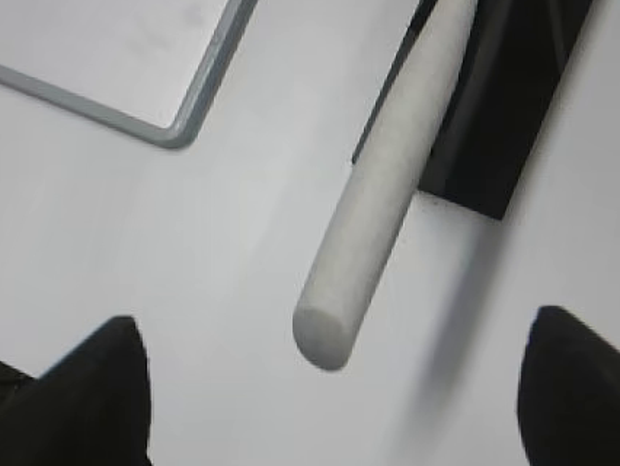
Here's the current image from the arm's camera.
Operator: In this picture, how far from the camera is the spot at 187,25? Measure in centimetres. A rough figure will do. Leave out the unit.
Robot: 37
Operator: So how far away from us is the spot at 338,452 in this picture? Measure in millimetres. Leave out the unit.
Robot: 332
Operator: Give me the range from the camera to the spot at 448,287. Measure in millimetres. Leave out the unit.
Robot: 334
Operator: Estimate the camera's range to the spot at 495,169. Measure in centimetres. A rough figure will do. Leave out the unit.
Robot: 33
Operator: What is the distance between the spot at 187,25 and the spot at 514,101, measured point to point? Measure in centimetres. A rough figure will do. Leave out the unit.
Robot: 17
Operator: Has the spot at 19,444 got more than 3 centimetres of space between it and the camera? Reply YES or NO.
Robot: YES
